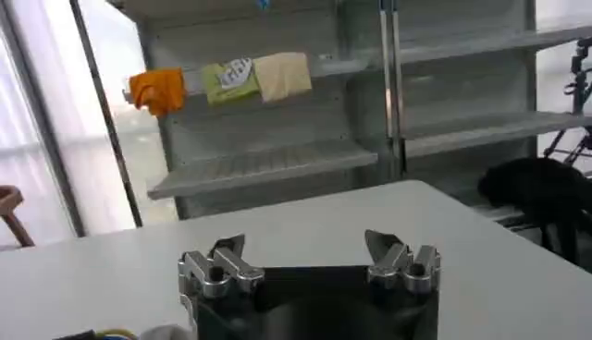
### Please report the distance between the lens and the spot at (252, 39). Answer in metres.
1.45

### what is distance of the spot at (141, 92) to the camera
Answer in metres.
1.08

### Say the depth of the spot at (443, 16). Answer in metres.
1.47

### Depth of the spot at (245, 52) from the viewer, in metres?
1.46

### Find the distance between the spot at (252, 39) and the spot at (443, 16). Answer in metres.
0.93

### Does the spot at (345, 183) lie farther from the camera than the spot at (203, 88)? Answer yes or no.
yes

